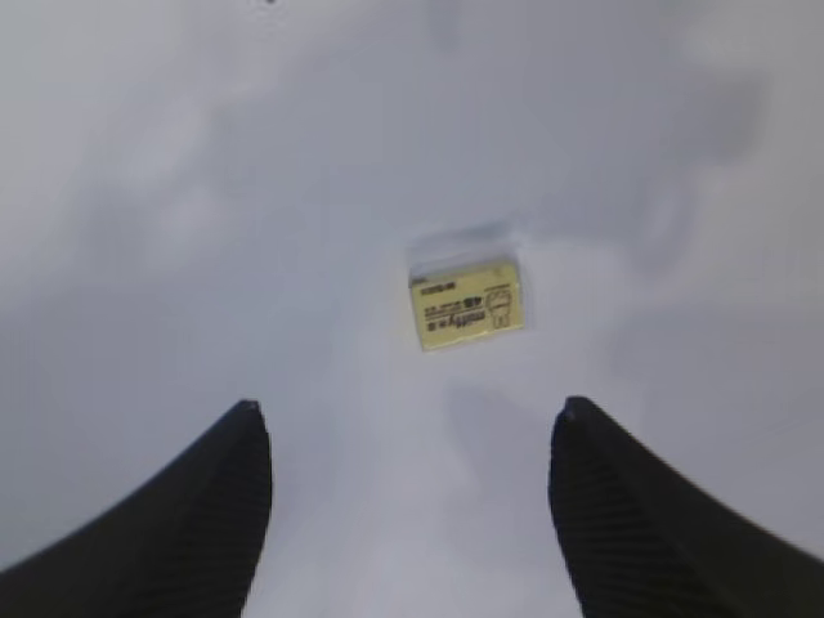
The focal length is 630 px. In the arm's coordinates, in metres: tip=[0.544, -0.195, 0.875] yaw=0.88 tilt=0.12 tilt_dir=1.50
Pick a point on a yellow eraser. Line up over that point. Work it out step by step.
Yellow eraser: at (466, 304)
Spot straight below the gripper: (378, 277)
Error right in the image ≈ 0.025 m
Error up in the image ≈ -0.005 m
Image right, in the arm's axes = (cos(yaw), sin(yaw)) = (cos(0.88), sin(0.88)) = (0.637, 0.771)
Image up, in the arm's axes = (-sin(yaw), cos(yaw)) = (-0.771, 0.637)
Move = error right × image right + error up × image up = 0.025 × (0.637, 0.771) + (-0.005) × (-0.771, 0.637) = (0.020, 0.016) m
Goal = tip + move = (0.544, -0.195) + (0.020, 0.016) = (0.564, -0.179) m
Distance to move = √(0.020² + 0.016²) = 0.026 m
Lined up before the move (within 0.02 m)? 0.026 ≥ 0.02, so no
